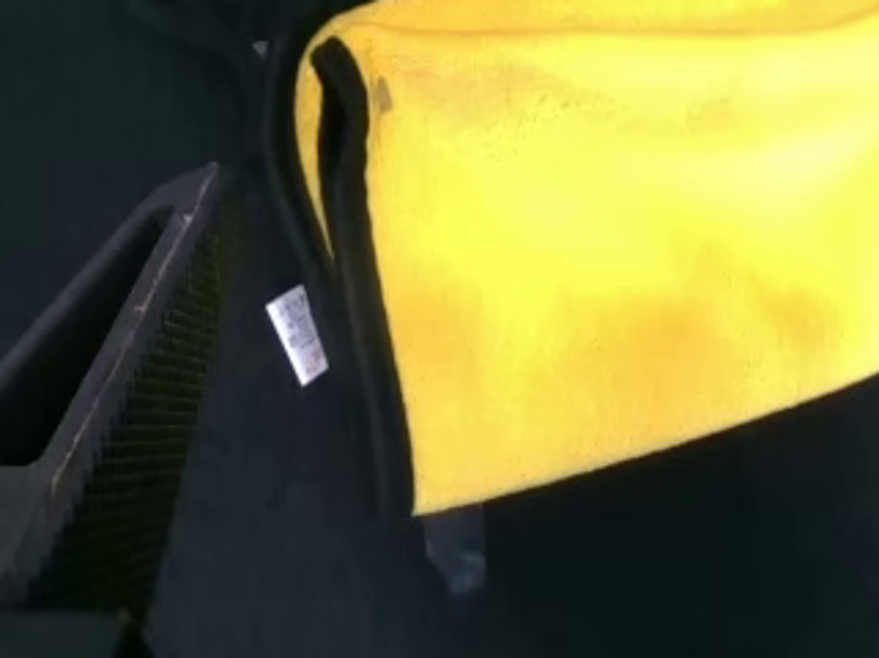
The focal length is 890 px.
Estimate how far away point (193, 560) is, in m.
0.235
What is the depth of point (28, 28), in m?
0.234
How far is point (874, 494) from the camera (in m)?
0.264
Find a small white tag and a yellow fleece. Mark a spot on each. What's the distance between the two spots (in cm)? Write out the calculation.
Small white tag: pixel (291, 308), depth ≈ 24.0 cm
Yellow fleece: pixel (680, 97), depth ≈ 22.5 cm
Gap across the image ≈ 11.5 cm
Depth gap = 24.0 - 22.5 = 1.5 cm
Distance = √(gap across the image² + depth gap²) = √(11.5² + 1.5²) = 11.6 cm
